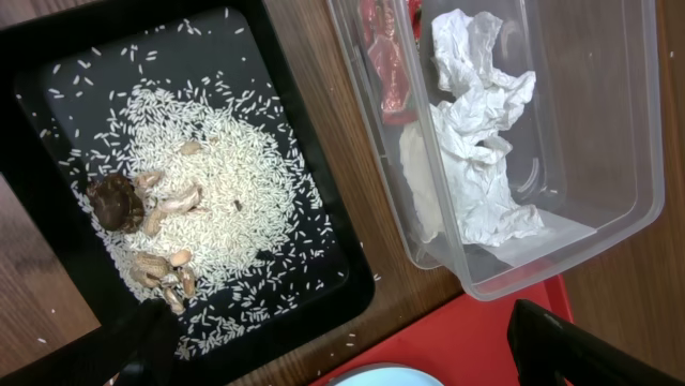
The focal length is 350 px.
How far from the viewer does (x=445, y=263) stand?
0.299 metres

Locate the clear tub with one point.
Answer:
(632,161)

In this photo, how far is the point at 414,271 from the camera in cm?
34.2

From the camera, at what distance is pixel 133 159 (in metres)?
0.258

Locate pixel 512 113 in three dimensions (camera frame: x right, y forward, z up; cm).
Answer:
(14.9, 30.6, 7.1)

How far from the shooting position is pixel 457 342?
0.368 meters

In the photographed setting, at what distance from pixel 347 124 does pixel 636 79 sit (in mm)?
225

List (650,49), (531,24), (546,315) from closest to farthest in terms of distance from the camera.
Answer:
(546,315) → (650,49) → (531,24)

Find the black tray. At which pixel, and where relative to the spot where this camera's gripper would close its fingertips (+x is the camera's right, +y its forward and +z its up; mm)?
(43,64), offset (-205, 141, 122)

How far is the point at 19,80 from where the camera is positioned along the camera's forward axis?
235mm

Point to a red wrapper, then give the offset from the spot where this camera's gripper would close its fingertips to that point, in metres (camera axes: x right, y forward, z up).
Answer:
(387, 58), offset (0.038, 0.189, 0.145)

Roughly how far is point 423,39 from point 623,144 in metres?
0.189

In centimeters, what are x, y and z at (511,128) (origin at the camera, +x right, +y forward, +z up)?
(16.6, 34.3, 6.5)

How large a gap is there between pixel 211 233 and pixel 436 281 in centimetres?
22.0

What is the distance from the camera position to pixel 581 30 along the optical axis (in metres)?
0.290

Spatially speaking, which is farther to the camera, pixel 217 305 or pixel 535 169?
pixel 535 169

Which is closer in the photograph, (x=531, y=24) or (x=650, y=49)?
(x=650, y=49)

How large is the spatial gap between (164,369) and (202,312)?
21.9 centimetres

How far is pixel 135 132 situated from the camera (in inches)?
10.09

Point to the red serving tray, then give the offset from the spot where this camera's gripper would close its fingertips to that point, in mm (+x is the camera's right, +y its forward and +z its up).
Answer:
[471,332], offset (138, 276, -115)

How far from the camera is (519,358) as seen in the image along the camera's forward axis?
90mm
